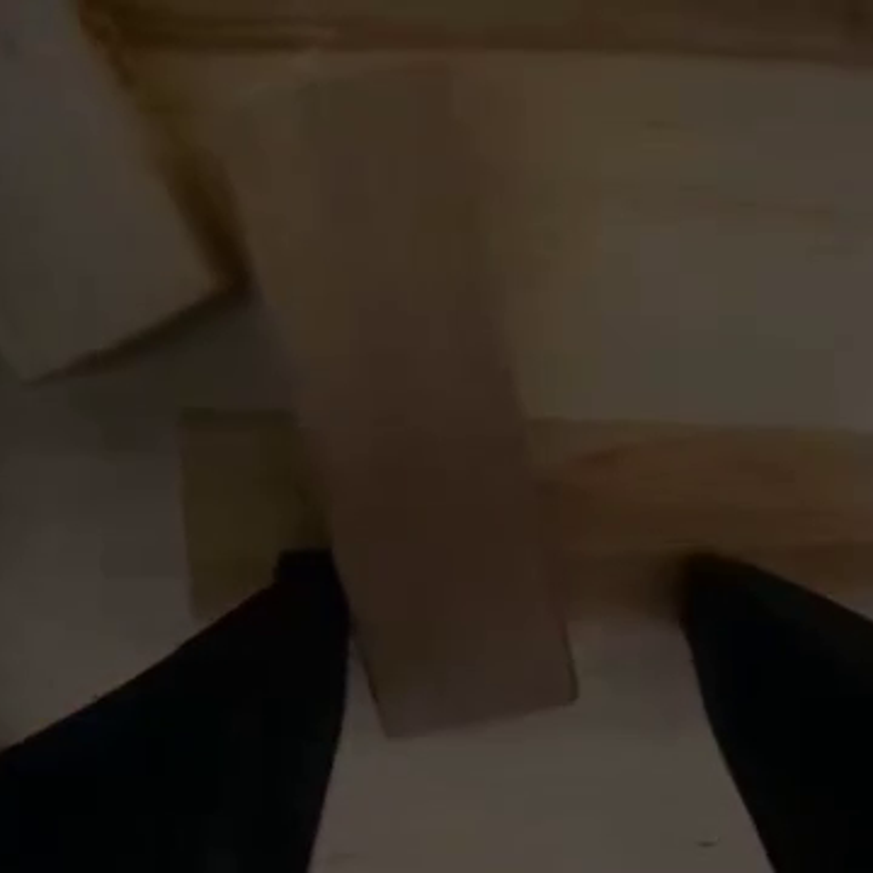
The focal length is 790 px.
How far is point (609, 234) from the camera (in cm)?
9.0
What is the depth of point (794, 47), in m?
0.09
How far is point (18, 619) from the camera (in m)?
0.10
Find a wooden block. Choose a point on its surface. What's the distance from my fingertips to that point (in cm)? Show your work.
Where the fingertips would meet: at (524, 581), depth ≈ 11.0 cm
Wooden block: at (345, 153), depth ≈ 7.9 cm
Ahead = object depth - fingertip depth = 7.9 - 11.0 = -3.1 cm
Right of the fingertips ≈ -2.1 cm
Down from the fingertips ≈ -4.8 cm
Straight-line distance = √(ahead² + right² + down²) = √((-3.1)² + (-2.1)² + (-4.8)²) = 6.1 cm
